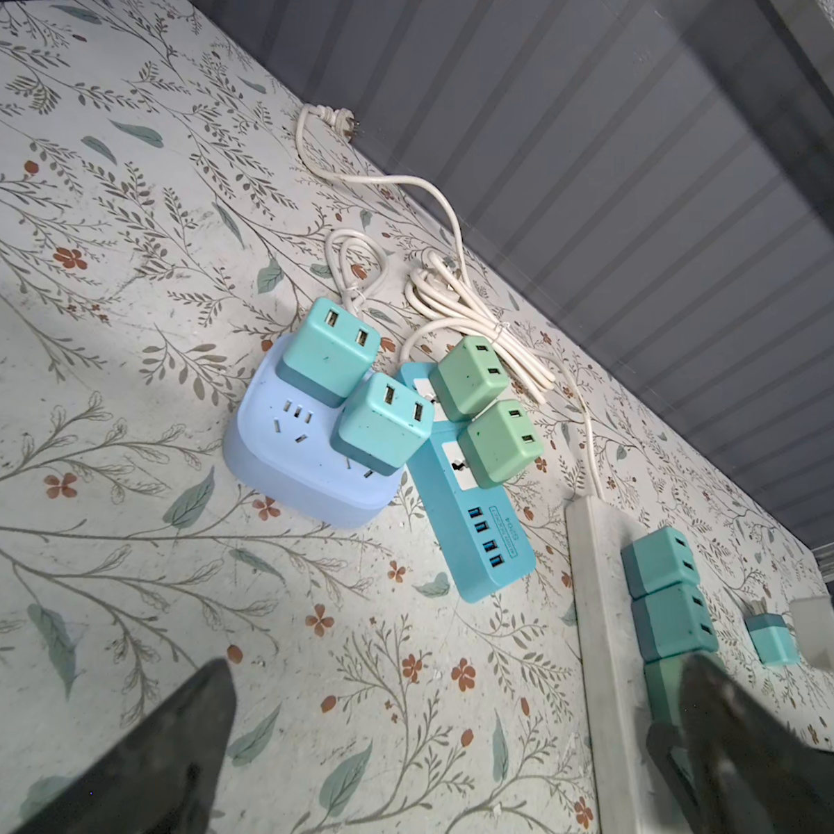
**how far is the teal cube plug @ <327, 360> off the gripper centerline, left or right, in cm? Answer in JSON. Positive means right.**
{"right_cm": -6.5}

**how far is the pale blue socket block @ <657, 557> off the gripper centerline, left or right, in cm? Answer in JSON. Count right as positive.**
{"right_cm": 15.5}

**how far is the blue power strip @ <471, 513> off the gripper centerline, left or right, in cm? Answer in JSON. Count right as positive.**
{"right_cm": 1.3}

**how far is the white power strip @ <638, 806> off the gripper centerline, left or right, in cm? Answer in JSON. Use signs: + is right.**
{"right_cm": 10.6}

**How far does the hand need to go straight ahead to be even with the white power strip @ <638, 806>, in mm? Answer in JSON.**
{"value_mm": 83}

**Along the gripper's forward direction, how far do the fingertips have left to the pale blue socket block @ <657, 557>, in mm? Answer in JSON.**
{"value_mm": 209}

